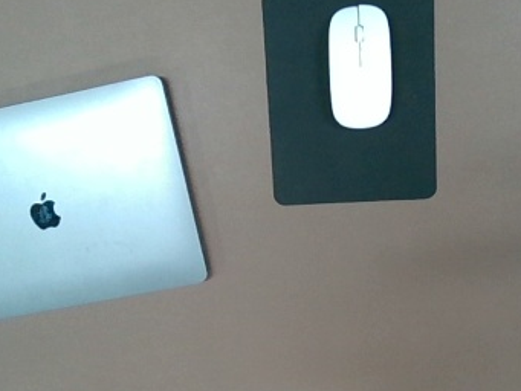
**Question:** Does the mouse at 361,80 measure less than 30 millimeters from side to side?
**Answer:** No

